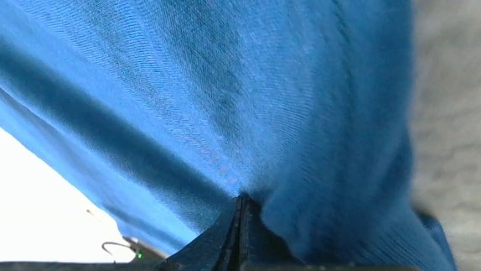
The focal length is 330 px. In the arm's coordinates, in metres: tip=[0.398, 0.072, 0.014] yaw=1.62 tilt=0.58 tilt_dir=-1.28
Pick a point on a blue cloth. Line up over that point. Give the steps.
Blue cloth: at (184, 86)
Going straight down, the gripper lands at: (244, 203)
Gap right in the image ≈ -0.018 m
Gap up in the image ≈ 0.065 m
Image right, in the arm's axes = (cos(yaw), sin(yaw)) = (cos(1.62), sin(1.62)) = (-0.049, 0.999)
Image up, in the arm's axes = (-sin(yaw), cos(yaw)) = (-0.999, -0.049)
Move = gap right × image right + gap up × image up = -0.018 × (-0.049, 0.999) + 0.065 × (-0.999, -0.049) = (-0.064, -0.021) m
Goal = tip + move = (0.398, 0.072) + (-0.064, -0.021) = (0.334, 0.051) m
Length of the move = √((-0.064)² + (-0.021)²) = 0.067 m
Lined up to begin with (within 0.02 m)? 0.067 ≥ 0.02, so no
